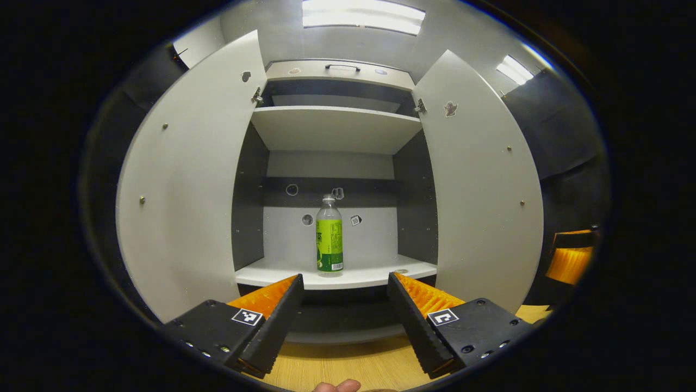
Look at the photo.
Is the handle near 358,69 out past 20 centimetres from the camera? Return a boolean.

True

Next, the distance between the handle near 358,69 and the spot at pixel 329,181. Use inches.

Best guess: 17.6 inches.

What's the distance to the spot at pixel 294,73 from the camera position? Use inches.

14.6 inches, roughly.

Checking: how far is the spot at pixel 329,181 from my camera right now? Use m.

It's roughly 0.581 metres from the lens.

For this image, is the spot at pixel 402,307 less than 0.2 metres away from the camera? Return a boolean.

True

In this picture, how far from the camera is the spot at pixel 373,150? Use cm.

Its depth is about 60.2 centimetres.

